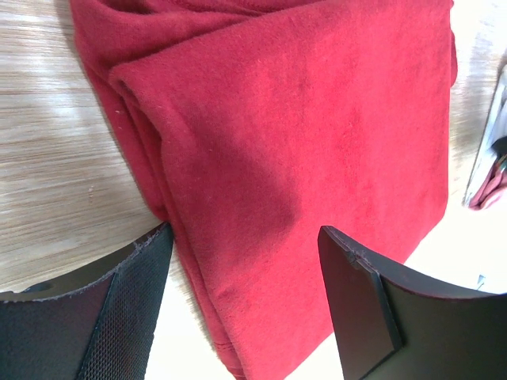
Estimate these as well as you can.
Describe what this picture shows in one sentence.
A piece of folded red fabric lies on a pale wood-grain surface, with two dark gripper fingers reaching in from the bottom of the view.
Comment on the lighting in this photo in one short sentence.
The scene is brightly lit, with the right side looking washed out and a soft shadow falling across the middle.
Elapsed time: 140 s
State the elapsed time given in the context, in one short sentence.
The elapsed time is 140 s.
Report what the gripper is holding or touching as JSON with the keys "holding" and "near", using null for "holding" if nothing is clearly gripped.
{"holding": null, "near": "red fabric"}
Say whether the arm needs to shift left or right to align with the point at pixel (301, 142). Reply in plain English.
To line up with the point at pixel (301, 142), the gripper must shift right.
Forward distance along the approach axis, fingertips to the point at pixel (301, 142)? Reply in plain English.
Along the gripper's pointing direction, the point at pixel (301, 142) lies ahead of the fingertips by 3.4 centimetres.
